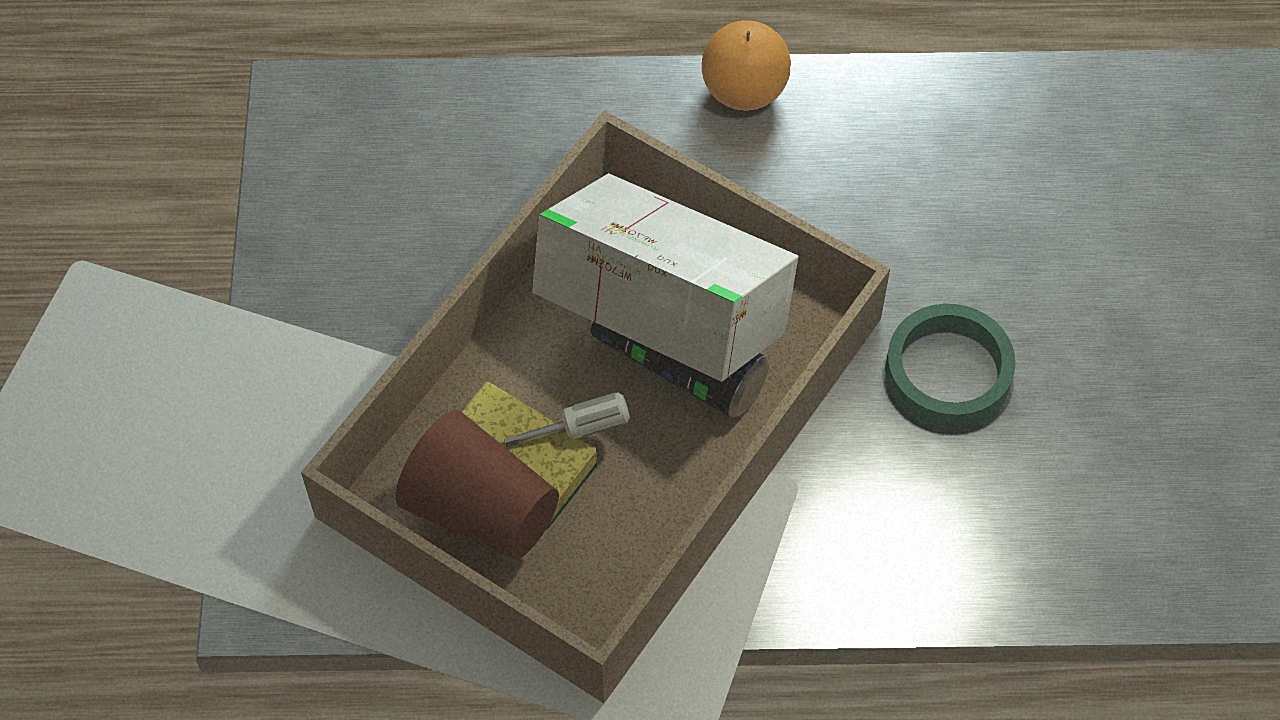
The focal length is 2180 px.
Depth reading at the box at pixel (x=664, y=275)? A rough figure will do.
roughly 1.5 metres
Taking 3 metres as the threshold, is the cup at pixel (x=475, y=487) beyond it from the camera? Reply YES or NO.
NO
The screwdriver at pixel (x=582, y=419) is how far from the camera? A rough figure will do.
roughly 1.6 metres
